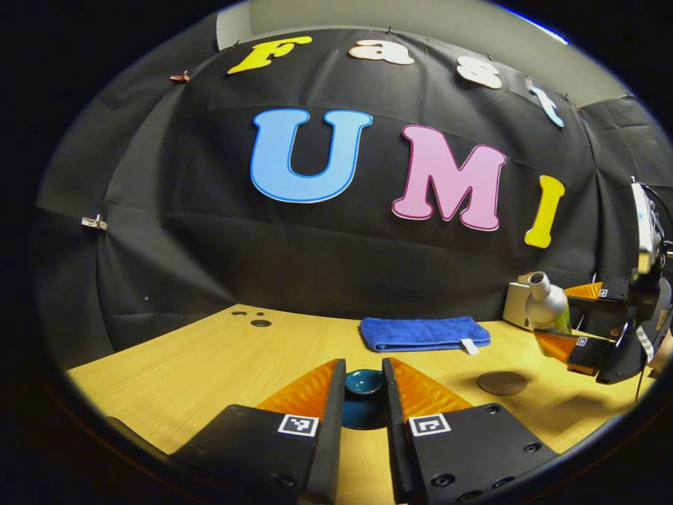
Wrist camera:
point-to-point distance the spot at pixel column 538, row 208–the spot at pixel column 498, row 197 (mm):
217
estimated depth of the spot at pixel column 538, row 208 (mm):
595
the spot at pixel column 517, row 227 range from camera (mm):
619
distance from camera to the spot at pixel column 294, row 212 (mm):
617
distance camera to the spot at pixel column 458, row 192 (mm):
615
